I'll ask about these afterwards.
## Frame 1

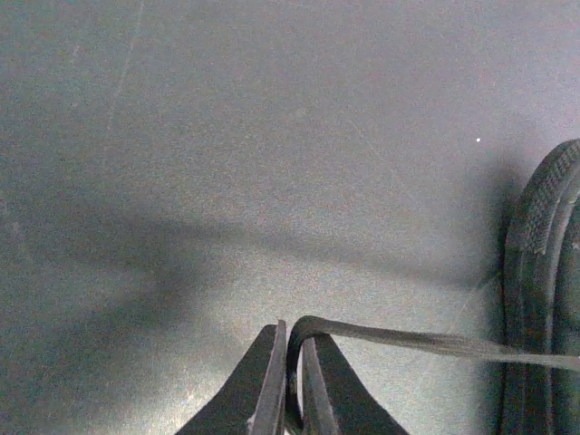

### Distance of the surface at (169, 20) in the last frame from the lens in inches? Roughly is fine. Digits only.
5

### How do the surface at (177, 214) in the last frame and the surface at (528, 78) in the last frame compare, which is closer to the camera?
surface at (177, 214) in the last frame

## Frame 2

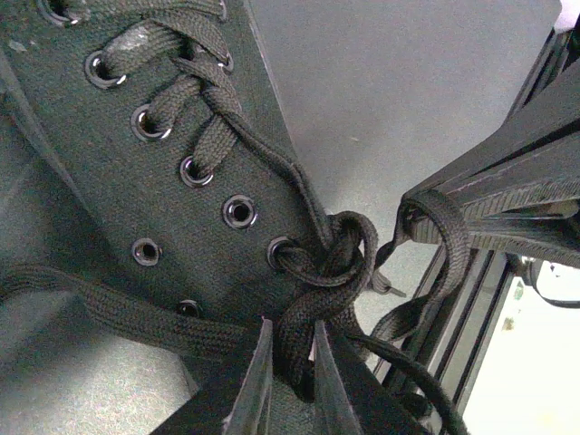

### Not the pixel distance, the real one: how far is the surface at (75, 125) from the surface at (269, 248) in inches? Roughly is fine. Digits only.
2

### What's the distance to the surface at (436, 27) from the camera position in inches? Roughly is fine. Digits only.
10

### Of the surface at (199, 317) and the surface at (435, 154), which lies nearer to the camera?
surface at (199, 317)

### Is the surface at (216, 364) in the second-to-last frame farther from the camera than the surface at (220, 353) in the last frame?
Yep

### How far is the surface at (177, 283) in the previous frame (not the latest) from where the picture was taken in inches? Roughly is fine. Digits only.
5

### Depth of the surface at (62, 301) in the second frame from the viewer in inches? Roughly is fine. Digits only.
5

